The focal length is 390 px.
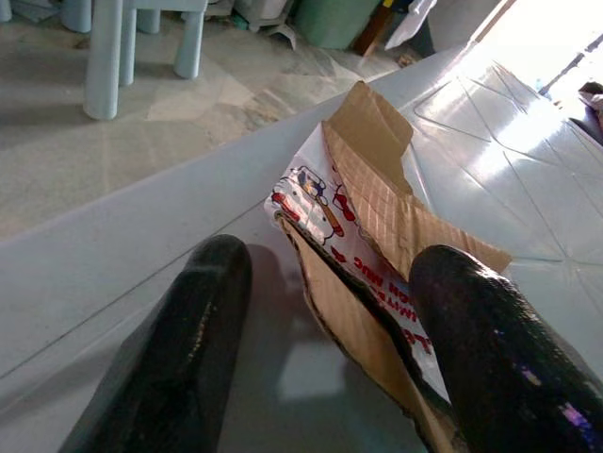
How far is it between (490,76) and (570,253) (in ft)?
0.861

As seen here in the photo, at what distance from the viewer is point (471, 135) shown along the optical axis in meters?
0.289

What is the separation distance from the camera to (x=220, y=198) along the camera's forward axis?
0.417 ft

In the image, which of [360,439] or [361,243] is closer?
[360,439]

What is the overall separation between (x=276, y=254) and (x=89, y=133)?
3.000 ft

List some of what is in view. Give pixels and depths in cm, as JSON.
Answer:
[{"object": "cardboard", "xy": [377, 207], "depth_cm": 14.0}]

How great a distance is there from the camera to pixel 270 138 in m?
0.178

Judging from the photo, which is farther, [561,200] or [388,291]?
[561,200]

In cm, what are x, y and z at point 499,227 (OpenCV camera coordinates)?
(11.0, 0.2, 21.5)

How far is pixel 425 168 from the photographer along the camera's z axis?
224 mm

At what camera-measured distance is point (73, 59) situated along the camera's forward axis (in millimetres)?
934

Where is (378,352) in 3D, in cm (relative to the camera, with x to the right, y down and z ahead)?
(1.9, 3.3, 9.9)

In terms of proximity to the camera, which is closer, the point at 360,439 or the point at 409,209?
the point at 360,439

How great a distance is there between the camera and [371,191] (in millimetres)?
143

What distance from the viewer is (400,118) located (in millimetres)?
187

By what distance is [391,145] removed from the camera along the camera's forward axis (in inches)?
6.85

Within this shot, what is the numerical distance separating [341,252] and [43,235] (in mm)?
82
